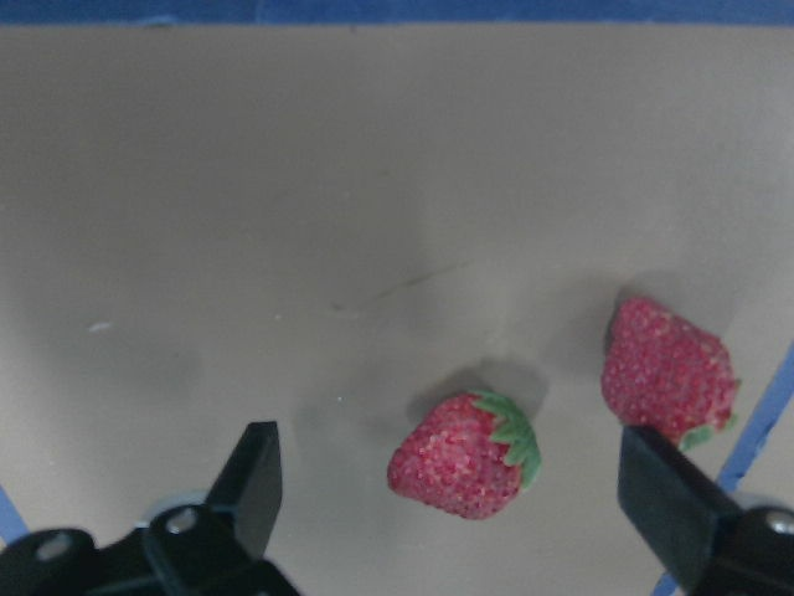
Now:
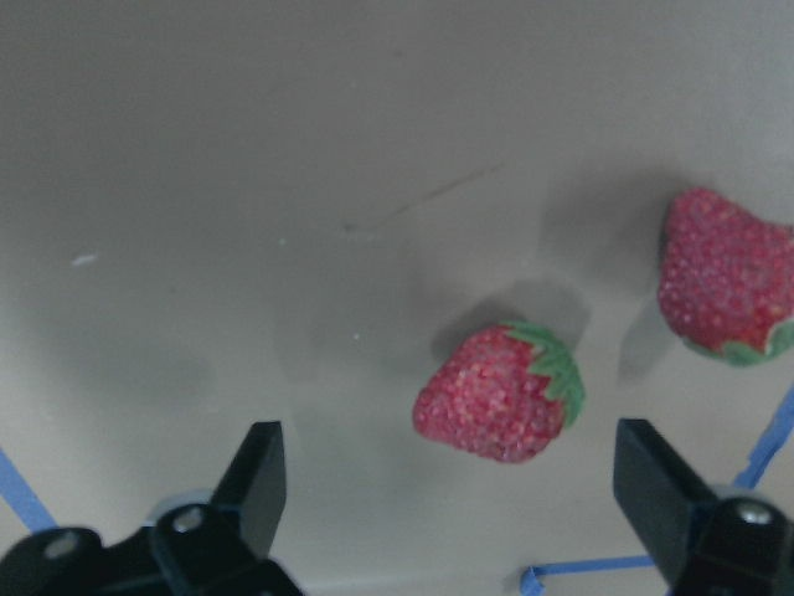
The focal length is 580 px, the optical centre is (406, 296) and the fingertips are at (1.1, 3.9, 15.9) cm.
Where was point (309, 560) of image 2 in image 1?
out of view
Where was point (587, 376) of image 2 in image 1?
[546, 443]
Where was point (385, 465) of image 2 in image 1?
[361, 515]
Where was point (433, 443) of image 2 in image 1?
[405, 499]
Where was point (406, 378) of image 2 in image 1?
[383, 437]
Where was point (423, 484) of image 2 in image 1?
[396, 536]
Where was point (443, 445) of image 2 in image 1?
[414, 501]
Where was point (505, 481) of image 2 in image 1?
[470, 534]
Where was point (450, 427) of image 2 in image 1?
[420, 486]
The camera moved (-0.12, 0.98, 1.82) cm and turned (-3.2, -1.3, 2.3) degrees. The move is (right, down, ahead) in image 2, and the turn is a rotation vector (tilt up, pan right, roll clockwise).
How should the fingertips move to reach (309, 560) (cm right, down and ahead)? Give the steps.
In image 1: out of view, so can't triangulate
Depth ≈ 21.2 cm
Right of the camera = (x − centre x) × depth ÷ focal length = (309 − 406) × 21.2 ÷ 580 = -3.5 cm
Down from the camera = (y − centre y) × depth ÷ focal length = (560 − 296) × 21.2 ÷ 580 = 9.6 cm
From the fingertips = (right, down, depth) − fingertips = (-3.5, 9.6, 21.2) − (1.1, 3.9, 15.9) = (-4.6, 5.7, 5.3) cm
Between the fingers? no
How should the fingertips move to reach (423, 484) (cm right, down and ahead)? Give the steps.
In image 1: (396, 536)
Lens distortion: small, but the shift is too small to rely on once the turn is undone
Depth ≈ 18.6 cm
Right of the camera = (x − centre x) × depth ÷ focal length = (423 − 406) × 18.6 ÷ 580 = 0.5 cm
Down from the camera = (y − centre y) × depth ÷ focal length = (484 − 296) × 18.6 ÷ 580 = 6.0 cm
From the fingertips = (right, down, depth) − fingertips = (0.5, 6.0, 18.6) − (1.1, 3.9, 15.9) = (-0.6, 2.1, 2.7) cm
Between the fingers? no
